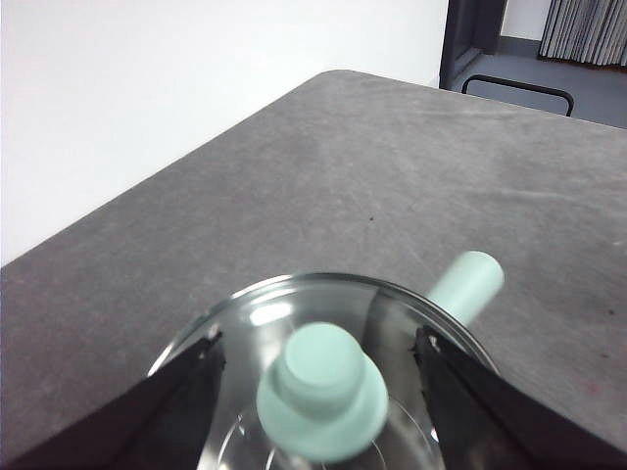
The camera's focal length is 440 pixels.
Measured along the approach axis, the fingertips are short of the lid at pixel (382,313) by 8.8 centimeters.
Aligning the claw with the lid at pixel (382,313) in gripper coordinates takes 3.0 centimeters right and 4.3 centimeters down.
